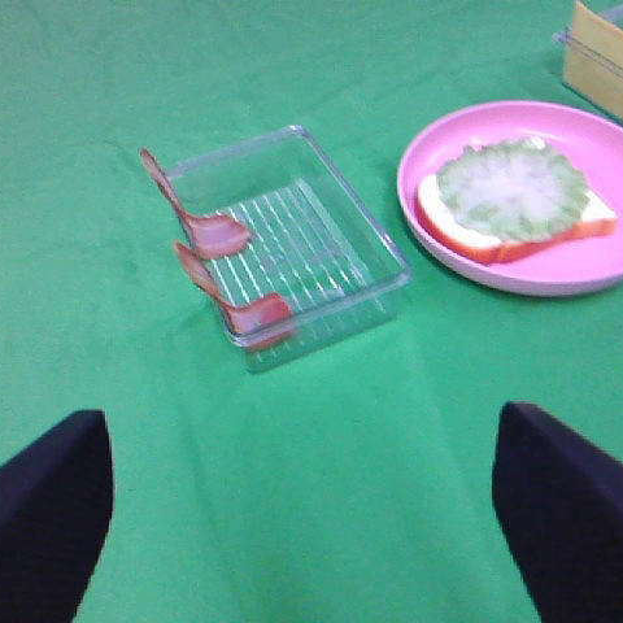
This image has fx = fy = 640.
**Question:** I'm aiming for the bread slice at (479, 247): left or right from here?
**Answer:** right

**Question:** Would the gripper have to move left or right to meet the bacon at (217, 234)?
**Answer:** left

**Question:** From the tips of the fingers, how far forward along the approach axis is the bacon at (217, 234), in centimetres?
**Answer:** 40.8 centimeters

